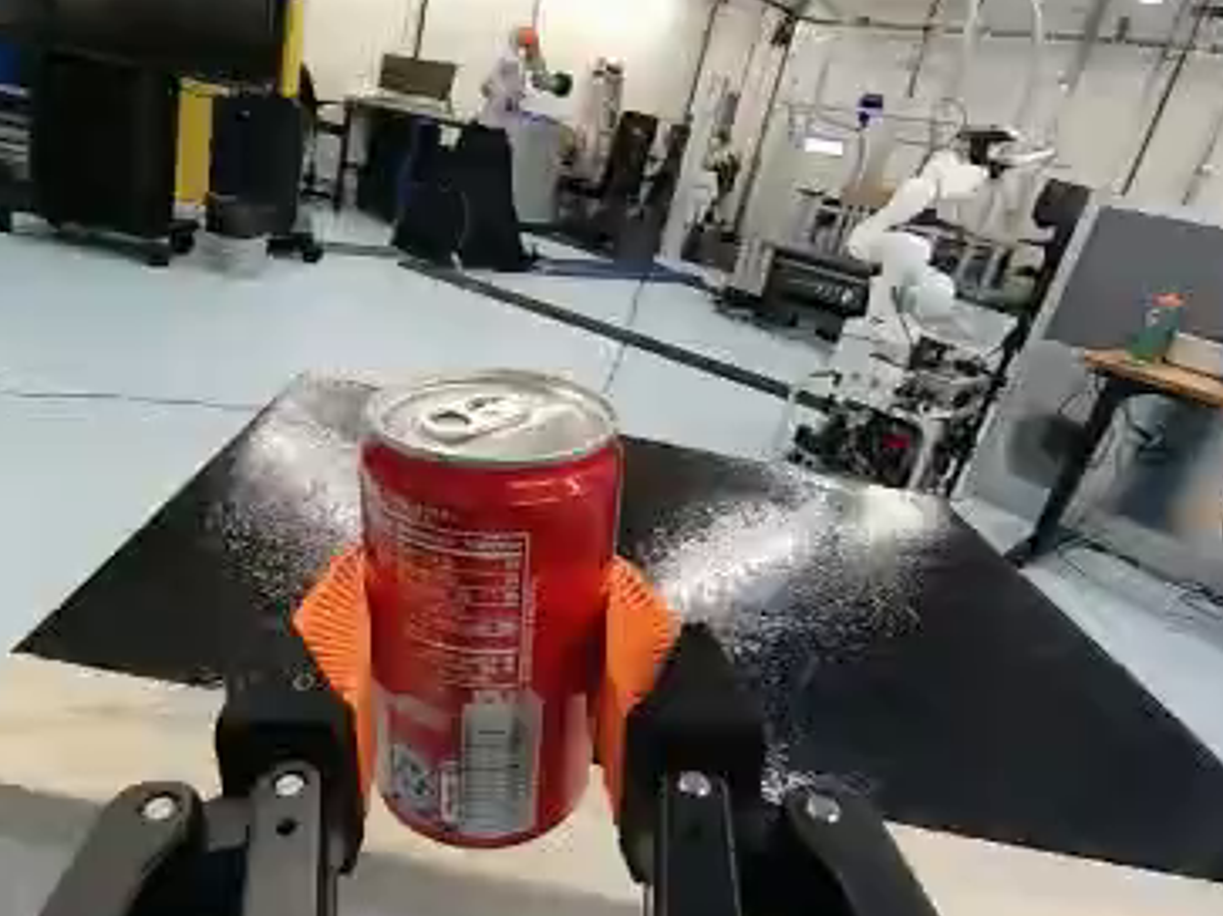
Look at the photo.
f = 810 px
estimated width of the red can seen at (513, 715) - 5 centimeters
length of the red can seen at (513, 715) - 11 centimeters
